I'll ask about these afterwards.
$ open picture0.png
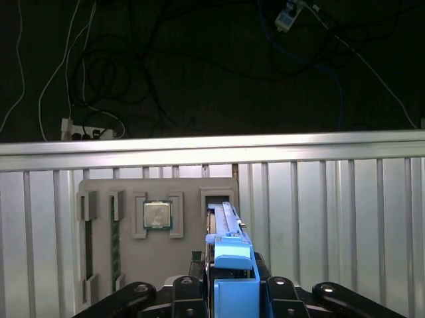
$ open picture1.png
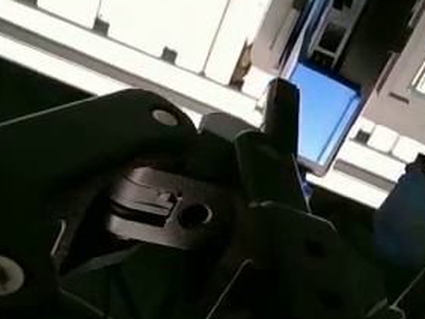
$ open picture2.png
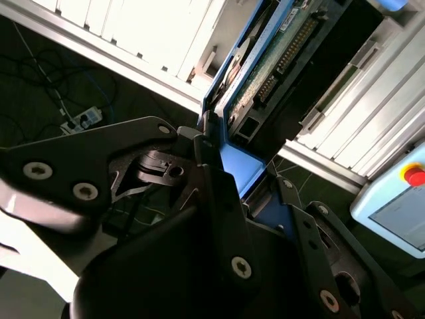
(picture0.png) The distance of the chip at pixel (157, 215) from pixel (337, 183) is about 24.4 centimetres.
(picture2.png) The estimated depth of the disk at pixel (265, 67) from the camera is 12.8 centimetres.
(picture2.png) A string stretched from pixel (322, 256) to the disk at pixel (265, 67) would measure 8.8 centimetres.
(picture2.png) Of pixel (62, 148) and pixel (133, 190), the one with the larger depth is pixel (133, 190).
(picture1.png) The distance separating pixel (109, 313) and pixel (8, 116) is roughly 52.9 centimetres.
